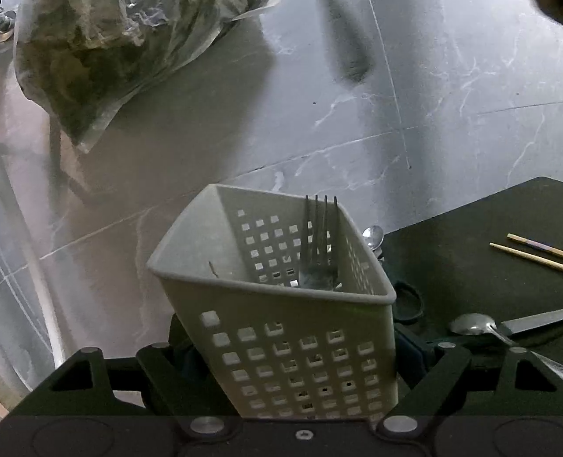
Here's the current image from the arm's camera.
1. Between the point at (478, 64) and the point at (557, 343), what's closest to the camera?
the point at (557, 343)
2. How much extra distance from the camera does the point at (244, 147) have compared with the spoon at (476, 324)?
154 millimeters
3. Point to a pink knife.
can't see any pink knife
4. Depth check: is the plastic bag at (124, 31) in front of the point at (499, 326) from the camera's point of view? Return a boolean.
true
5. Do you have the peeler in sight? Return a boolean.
false
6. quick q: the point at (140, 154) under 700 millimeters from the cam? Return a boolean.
true
